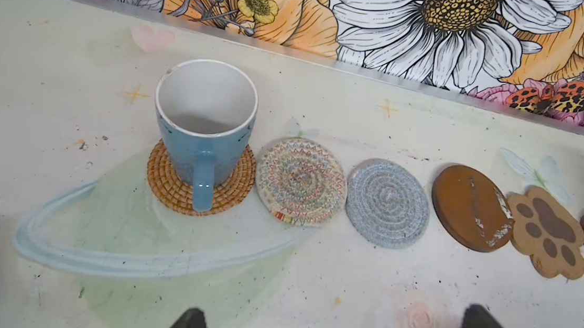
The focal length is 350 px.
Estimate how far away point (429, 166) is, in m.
0.482
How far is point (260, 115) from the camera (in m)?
0.448
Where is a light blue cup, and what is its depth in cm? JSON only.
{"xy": [207, 96], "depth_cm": 33.9}
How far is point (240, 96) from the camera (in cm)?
33.0
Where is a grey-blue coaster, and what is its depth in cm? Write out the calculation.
Position in the image: (386, 203)
Opposite edges: (350, 174), (421, 234)
Size in the image = sqrt((421 - 350)^2 + (234 - 174)^2) = 93 px
Real size ≈ 10.5 cm
Distance from the camera = focal length * real size / size in the image = 350 * 10.5 / 93 = 39.5 cm
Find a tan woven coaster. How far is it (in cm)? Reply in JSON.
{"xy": [172, 190], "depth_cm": 35.2}
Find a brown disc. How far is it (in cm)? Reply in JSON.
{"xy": [469, 203], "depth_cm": 45.2}
